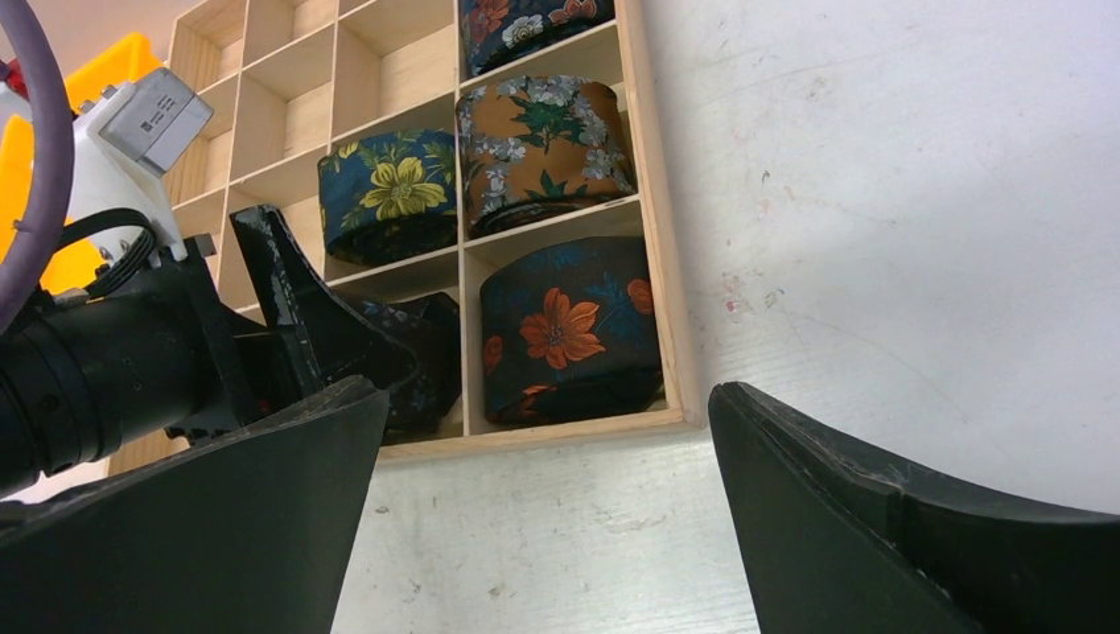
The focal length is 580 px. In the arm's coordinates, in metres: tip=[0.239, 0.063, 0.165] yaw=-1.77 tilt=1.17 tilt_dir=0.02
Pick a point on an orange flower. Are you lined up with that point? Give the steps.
Orange flower: pixel (554, 329)
Where the gripper would land if lowered straight down: (667, 416)
Error right in the image ≈ -0.047 m
Error up in the image ≈ 0.041 m
Image right, in the arm's axes = (cos(yaw), sin(yaw)) = (cos(-1.77), sin(-1.77)) = (-0.198, -0.980)
Image up, in the arm's axes = (-sin(yaw), cos(yaw)) = (0.980, -0.198)
Move = error right × image right + error up × image up = -0.047 × (-0.198, -0.980) + 0.041 × (0.980, -0.198) = (0.049, 0.038) m
Goal = tip + move = (0.239, 0.063) + (0.049, 0.038) = (0.288, 0.101) m
Distance to move = √(0.049² + 0.038²) = 0.062 m
Lined up (within 0.02 m)? 0.062 ≥ 0.02, so no
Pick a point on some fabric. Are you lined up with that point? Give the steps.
Fabric: pixel (386, 175)
Where the gripper would land if lowered straight down: (667, 416)
Error right in the image ≈ -0.160 m
Error up in the image ≈ 0.147 m
Image right, in the arm's axes = (cos(yaw), sin(yaw)) = (cos(-1.77), sin(-1.77)) = (-0.198, -0.980)
Image up, in the arm's axes = (-sin(yaw), cos(yaw)) = (0.980, -0.198)
Move = error right × image right + error up × image up = -0.160 × (-0.198, -0.980) + 0.147 × (0.980, -0.198) = (0.176, 0.128) m
Goal = tip + move = (0.239, 0.063) + (0.176, 0.128) = (0.415, 0.191) m
Distance to move = √(0.176² + 0.128²) = 0.218 m
Lined up (within 0.02 m)? 0.218 ≥ 0.02, so no
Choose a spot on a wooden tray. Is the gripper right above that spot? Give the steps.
Wooden tray: pixel (359, 65)
Where the gripper would land if lowered straight down: (667, 416)
Error right in the image ≈ -0.241 m
Error up in the image ≈ 0.282 m
Image right, in the arm's axes = (cos(yaw), sin(yaw)) = (cos(-1.77), sin(-1.77)) = (-0.198, -0.980)
Image up, in the arm's axes = (-sin(yaw), cos(yaw)) = (0.980, -0.198)
Move = error right × image right + error up × image up = -0.241 × (-0.198, -0.980) + 0.282 × (0.980, -0.198) = (0.324, 0.180) m
Goal = tip + move = (0.239, 0.063) + (0.324, 0.180) = (0.563, 0.243) m
Distance to move = √(0.324² + 0.180²) = 0.371 m
Lined up (within 0.02 m)? 0.371 ≥ 0.02, so no
